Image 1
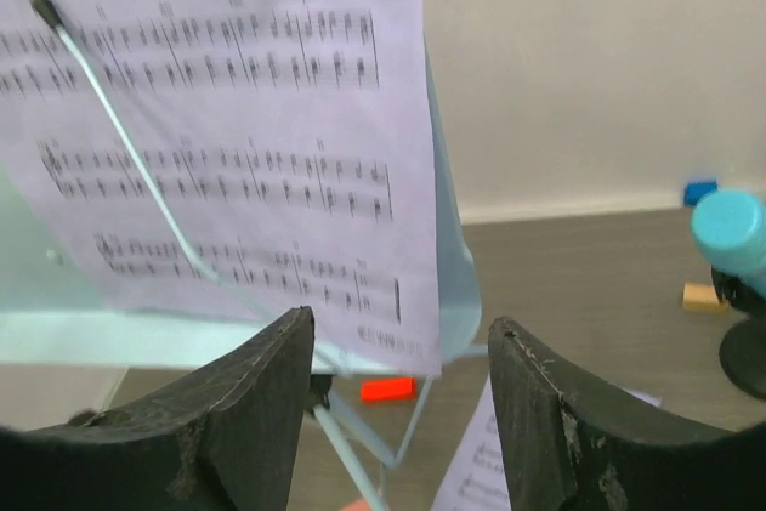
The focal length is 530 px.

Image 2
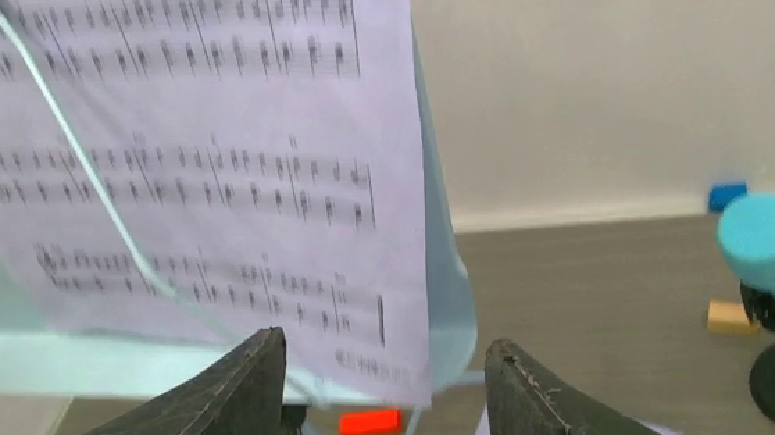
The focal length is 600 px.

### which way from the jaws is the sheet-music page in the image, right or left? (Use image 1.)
left

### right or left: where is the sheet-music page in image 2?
left

